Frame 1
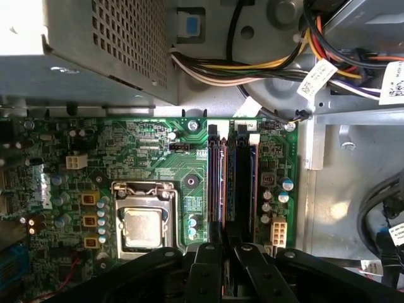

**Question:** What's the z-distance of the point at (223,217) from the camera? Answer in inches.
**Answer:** 6.2 inches

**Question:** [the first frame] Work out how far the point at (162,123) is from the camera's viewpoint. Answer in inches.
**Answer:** 7.6 inches

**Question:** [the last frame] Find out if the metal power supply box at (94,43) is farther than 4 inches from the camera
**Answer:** no

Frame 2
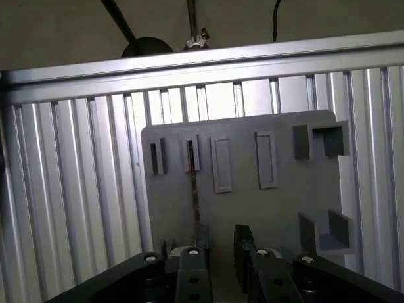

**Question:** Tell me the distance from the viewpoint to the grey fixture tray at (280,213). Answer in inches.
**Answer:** 10.9 inches

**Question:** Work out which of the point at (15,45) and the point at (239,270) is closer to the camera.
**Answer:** the point at (239,270)

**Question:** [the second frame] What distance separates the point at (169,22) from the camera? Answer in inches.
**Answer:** 41.2 inches

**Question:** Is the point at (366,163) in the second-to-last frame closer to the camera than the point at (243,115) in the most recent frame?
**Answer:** yes

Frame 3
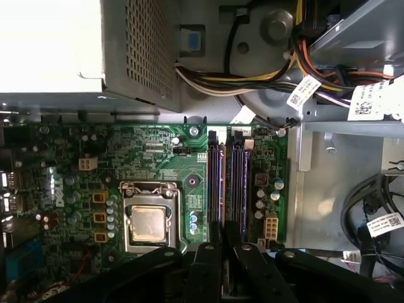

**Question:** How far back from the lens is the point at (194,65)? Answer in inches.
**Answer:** 8.4 inches

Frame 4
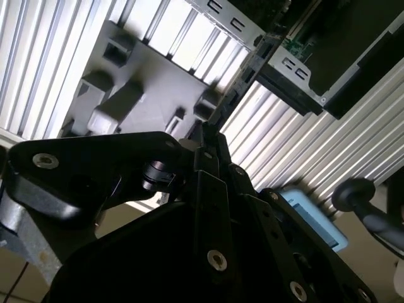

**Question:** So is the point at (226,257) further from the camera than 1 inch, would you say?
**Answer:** yes

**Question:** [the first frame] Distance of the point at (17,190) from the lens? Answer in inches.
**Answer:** 8.2 inches

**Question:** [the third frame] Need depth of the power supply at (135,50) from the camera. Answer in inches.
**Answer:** 3.8 inches

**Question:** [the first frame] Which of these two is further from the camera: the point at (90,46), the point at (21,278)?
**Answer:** the point at (21,278)

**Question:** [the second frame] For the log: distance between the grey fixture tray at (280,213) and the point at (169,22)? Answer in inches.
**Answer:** 39.0 inches

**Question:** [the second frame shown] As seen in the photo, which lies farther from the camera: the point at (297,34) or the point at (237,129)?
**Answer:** the point at (297,34)

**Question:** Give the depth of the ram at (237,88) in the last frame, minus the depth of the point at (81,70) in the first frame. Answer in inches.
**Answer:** 3.7 inches

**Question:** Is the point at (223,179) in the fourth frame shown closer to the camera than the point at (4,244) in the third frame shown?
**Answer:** yes

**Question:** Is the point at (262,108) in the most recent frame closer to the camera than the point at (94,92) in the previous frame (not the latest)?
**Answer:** no

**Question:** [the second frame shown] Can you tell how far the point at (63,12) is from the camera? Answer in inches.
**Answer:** 41.3 inches

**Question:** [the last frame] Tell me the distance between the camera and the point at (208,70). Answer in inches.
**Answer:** 14.9 inches

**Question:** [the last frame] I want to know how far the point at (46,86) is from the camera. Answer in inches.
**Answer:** 15.5 inches

